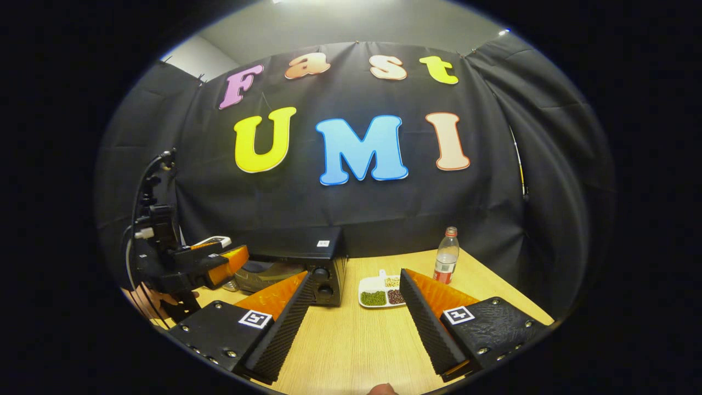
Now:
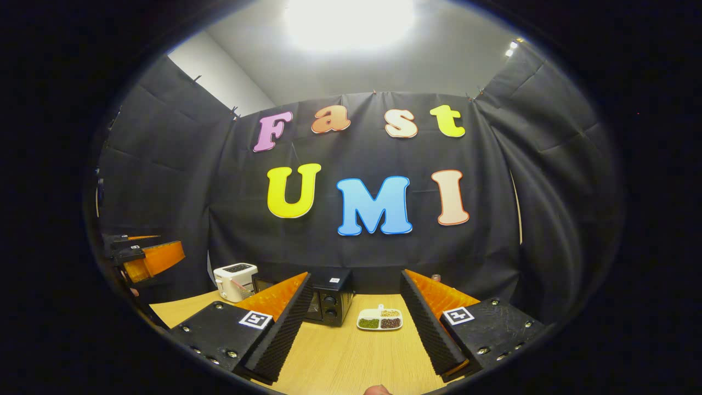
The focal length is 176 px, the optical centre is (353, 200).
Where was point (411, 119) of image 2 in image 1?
[399, 64]
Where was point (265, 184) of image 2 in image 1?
[232, 138]
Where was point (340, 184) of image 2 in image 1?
[319, 126]
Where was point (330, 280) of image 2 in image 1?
[317, 243]
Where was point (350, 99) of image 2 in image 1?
[330, 47]
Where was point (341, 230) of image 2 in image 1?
[324, 179]
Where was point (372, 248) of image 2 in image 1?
[362, 198]
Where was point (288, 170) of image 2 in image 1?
[258, 118]
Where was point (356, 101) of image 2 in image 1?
[337, 49]
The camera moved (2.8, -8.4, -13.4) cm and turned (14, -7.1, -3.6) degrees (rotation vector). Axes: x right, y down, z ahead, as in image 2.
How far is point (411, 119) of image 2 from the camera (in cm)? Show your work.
Match in image 1: (399, 64)
Lens distortion: too large to triangulate
Depth by eye ≈ 91.0 cm
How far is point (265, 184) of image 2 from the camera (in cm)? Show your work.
Match in image 1: (232, 138)
Lens distortion: too large to triangulate
Depth by eye ≈ 92.4 cm
